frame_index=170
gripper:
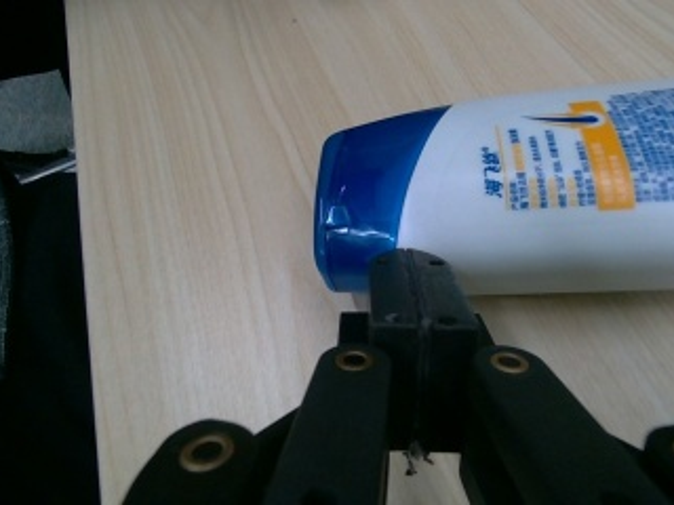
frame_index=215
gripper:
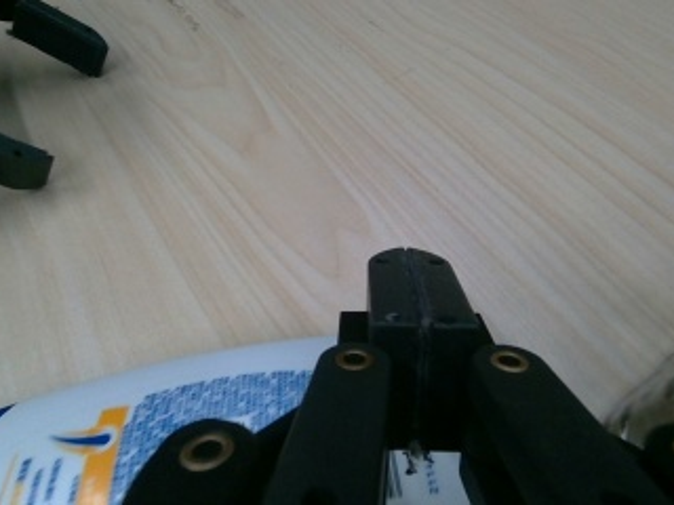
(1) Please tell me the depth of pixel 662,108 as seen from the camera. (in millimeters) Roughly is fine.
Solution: Roughly 205 millimetres from the viewpoint.
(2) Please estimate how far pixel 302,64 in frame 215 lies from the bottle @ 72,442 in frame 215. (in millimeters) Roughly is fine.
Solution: They're about 201 millimetres apart.
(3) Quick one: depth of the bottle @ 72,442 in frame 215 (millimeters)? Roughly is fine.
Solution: 126 millimetres or so.
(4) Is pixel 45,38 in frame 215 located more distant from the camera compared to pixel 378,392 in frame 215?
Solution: Yes
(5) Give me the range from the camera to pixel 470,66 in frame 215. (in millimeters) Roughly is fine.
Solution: 233 millimetres from the camera.
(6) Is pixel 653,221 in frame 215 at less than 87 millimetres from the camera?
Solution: No
